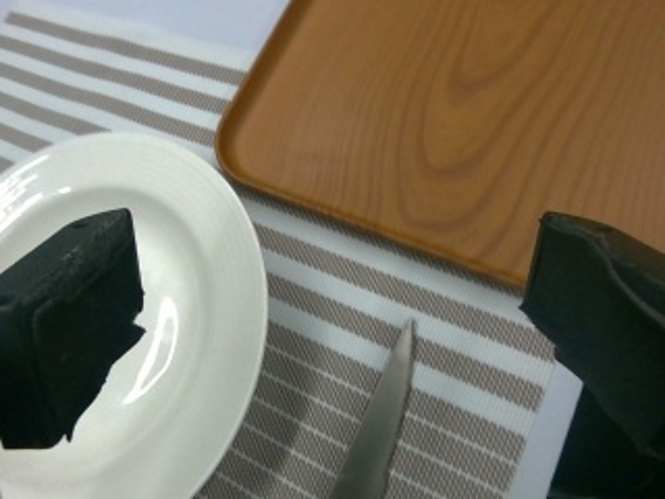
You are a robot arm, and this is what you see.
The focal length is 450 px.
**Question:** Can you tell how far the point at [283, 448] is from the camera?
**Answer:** Around 0.208 metres

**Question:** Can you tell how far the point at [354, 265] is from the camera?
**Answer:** Around 0.231 metres

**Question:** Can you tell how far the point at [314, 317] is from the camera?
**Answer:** Around 0.226 metres

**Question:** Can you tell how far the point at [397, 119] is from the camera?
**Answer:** Around 0.254 metres

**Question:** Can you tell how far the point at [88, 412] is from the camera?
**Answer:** Around 0.223 metres

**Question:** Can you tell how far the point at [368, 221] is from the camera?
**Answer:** Around 0.236 metres

